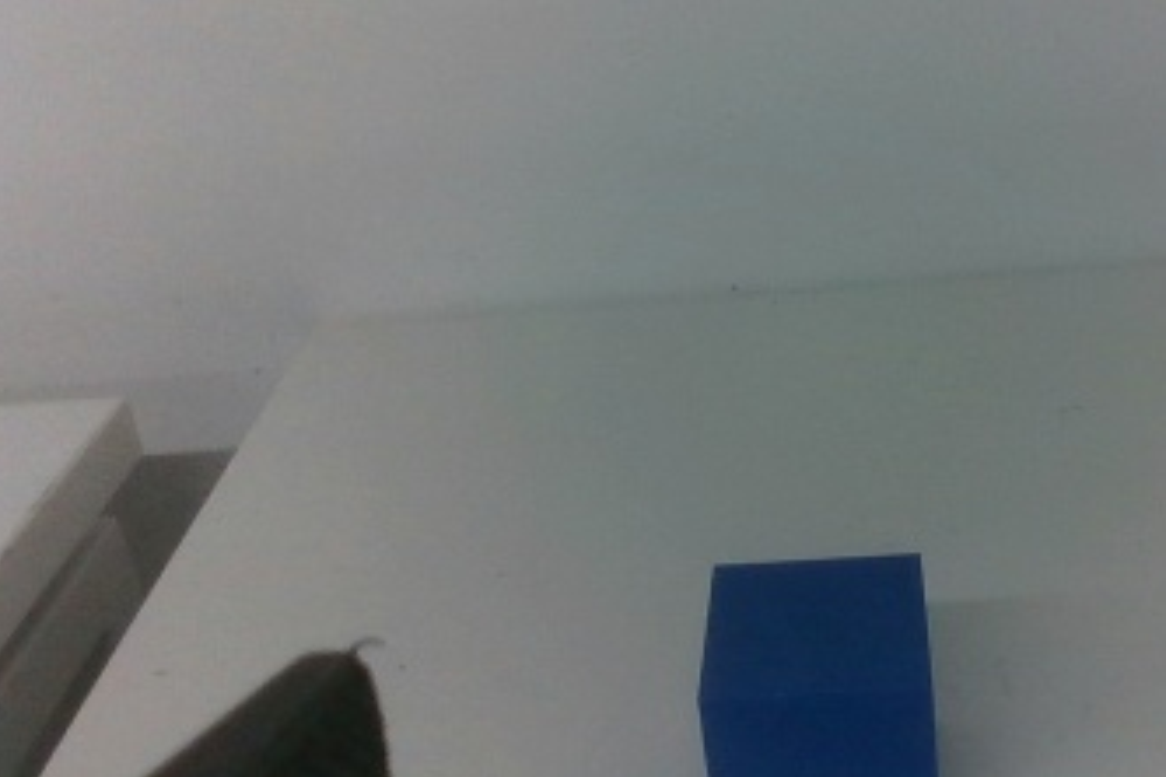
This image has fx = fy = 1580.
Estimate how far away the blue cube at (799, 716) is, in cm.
33.5
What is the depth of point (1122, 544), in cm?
46.4
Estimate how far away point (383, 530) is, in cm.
50.3
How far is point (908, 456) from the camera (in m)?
0.518
